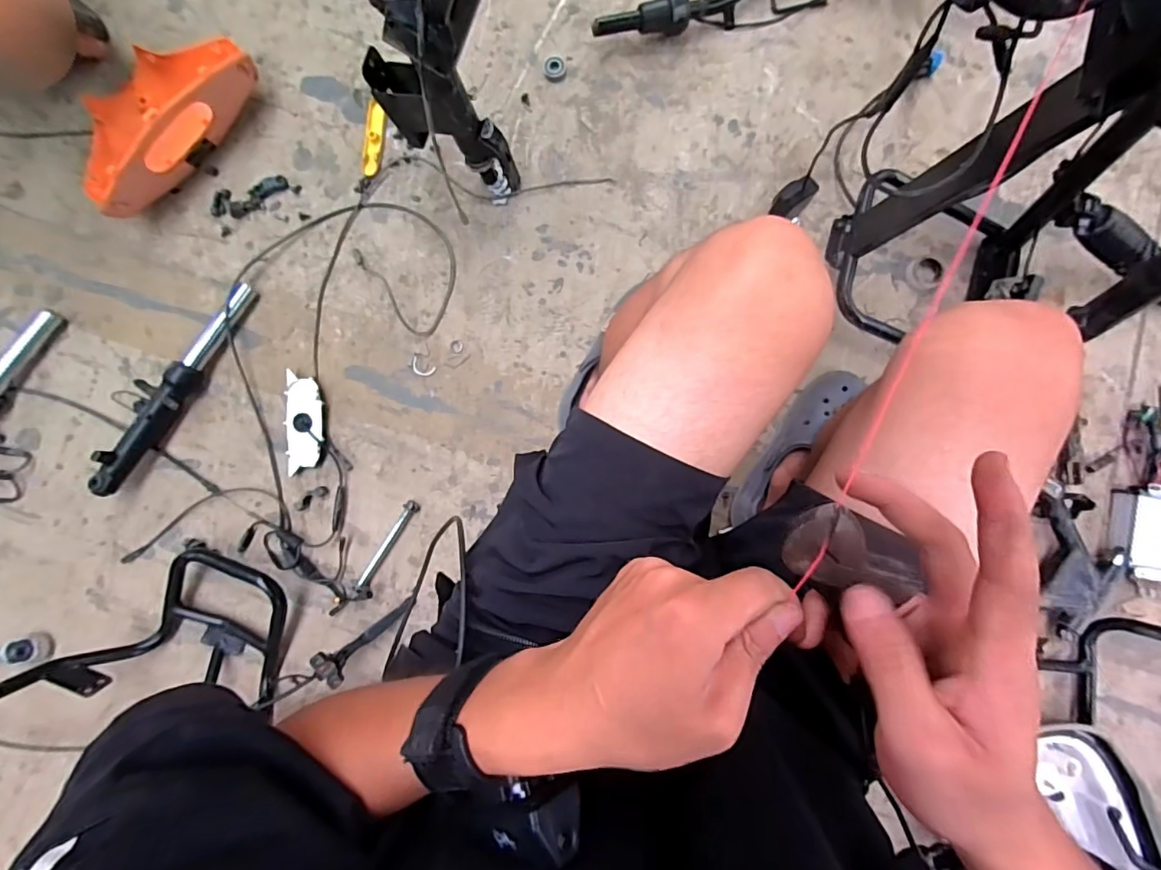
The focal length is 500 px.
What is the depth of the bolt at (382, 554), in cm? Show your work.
Endpoints: (415, 501), (356, 597)
Real size ≈ 16.1 cm
Size in the image = sqrt((415 - 356)^2 + (597 - 501)^2) = 113 px
Distance = focal length * real size / size in the image = 500 * 16.1 / 113 = 71.2 cm
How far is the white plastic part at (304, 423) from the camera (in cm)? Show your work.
Endpoints: (288, 368), (292, 477)
Real size ≈ 15.9 cm
Size in the image = sqrt((292 - 288)^2 + (477 - 368)^2) = 109 px
Distance = focal length * real size / size in the image = 500 * 15.9 / 109 = 72.9 cm
